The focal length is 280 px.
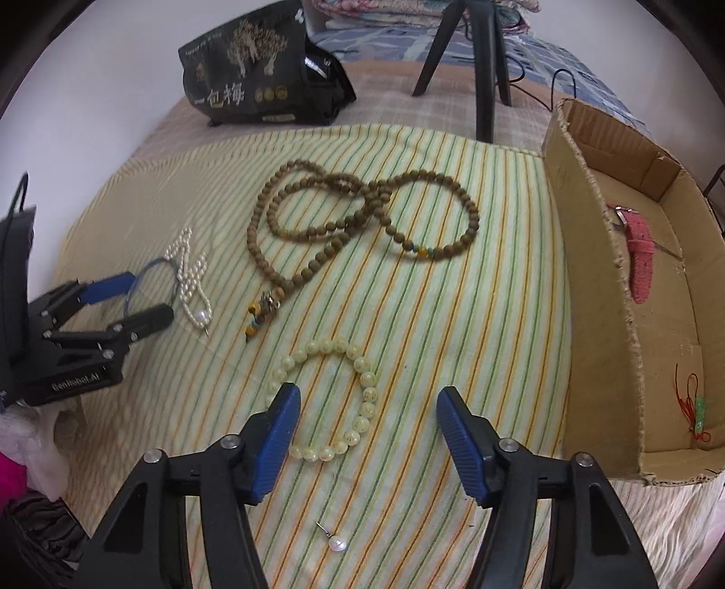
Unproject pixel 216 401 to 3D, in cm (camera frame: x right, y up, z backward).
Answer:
(-8.5, -5.0, -13.9)

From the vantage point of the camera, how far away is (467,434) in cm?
8.1

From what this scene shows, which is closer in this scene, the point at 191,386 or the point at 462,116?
the point at 191,386

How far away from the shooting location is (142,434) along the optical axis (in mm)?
136

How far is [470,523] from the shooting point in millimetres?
99

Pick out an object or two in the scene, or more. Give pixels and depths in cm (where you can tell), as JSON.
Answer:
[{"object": "long wooden bead necklace", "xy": [363, 213]}, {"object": "loose pearl stud", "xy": [336, 543], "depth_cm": 10.1}, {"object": "pink watch strap", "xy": [641, 254]}, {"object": "cream bead bracelet", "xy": [368, 394]}, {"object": "cardboard box", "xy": [589, 317], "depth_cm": 10.1}]

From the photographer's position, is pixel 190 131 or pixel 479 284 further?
pixel 190 131

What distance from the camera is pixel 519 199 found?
16.3 cm

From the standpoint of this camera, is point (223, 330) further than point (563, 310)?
Yes

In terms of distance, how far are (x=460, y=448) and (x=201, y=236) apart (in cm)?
22.4

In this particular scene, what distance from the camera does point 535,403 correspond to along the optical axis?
0.382 feet

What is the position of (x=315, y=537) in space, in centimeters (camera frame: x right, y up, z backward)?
(-2.5, -11.2, -10.6)

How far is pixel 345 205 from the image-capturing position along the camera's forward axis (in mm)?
180

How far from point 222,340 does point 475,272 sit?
15.3 centimetres

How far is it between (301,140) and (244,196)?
0.260 ft

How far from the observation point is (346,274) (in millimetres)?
157

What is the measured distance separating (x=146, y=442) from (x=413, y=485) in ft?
0.576

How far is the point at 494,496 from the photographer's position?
5.8 centimetres
